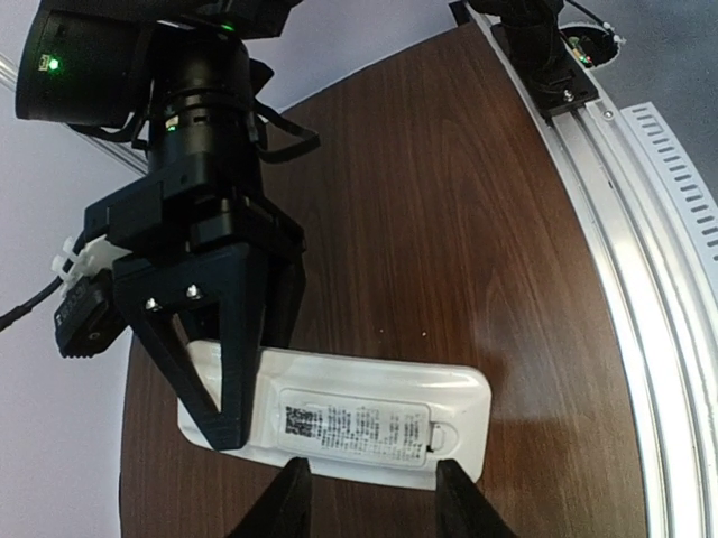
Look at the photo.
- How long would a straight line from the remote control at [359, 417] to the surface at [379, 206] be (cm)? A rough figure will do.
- 31 cm
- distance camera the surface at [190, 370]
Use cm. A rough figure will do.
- 14 cm
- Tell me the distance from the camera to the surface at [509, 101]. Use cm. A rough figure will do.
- 37 cm
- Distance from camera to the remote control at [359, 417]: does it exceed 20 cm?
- no
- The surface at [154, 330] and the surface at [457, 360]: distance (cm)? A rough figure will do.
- 24 cm
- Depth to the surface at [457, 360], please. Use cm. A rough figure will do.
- 30 cm
